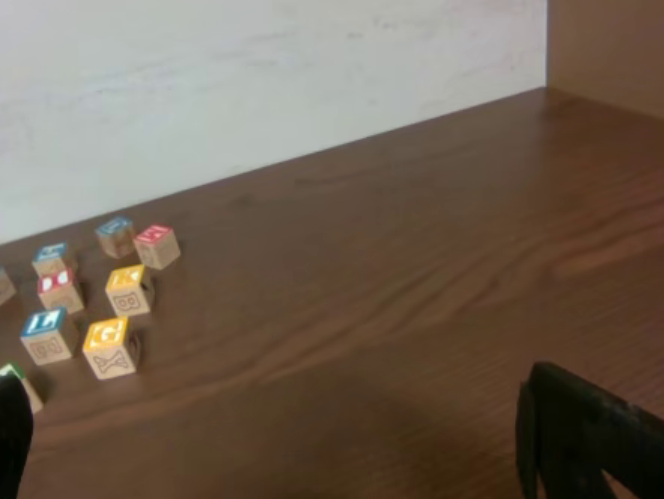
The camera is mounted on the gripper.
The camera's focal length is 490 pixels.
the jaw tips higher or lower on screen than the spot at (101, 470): Higher
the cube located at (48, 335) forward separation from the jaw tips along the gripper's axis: 23.3 centimetres
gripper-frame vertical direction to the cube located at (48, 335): Down
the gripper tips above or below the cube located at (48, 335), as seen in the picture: Below
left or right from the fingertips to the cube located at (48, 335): Left
